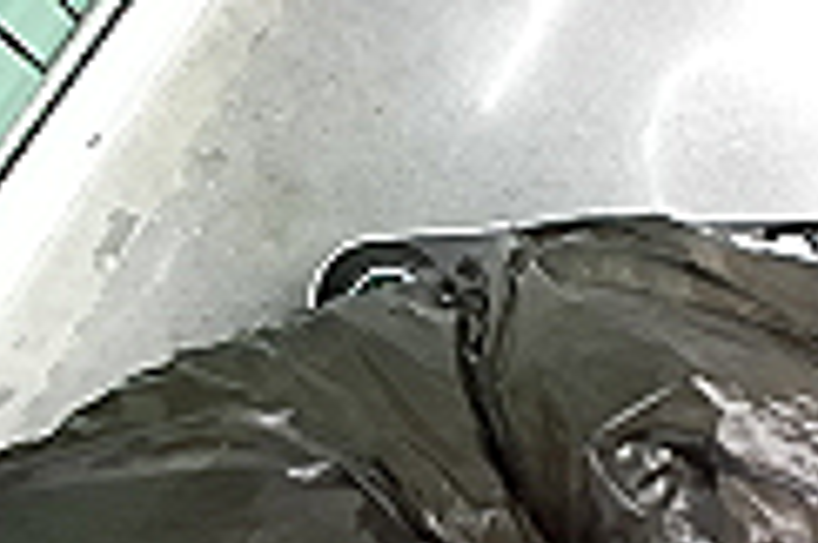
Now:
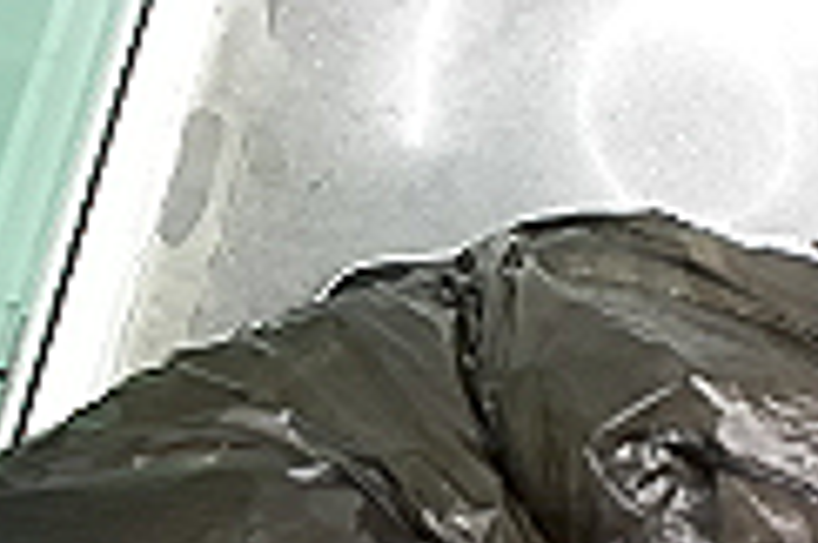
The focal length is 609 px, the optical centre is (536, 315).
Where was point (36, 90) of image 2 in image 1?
out of view
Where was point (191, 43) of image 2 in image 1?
out of view
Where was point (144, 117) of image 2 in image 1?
out of view
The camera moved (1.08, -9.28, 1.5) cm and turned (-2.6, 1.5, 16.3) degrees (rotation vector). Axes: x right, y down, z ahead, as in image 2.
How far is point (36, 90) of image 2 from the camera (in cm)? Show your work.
Match in image 1: out of view, so can't triangulate
Depth by eye: about 65.6 cm
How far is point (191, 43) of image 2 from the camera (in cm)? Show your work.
Match in image 1: out of view, so can't triangulate
Depth by eye: about 71.1 cm
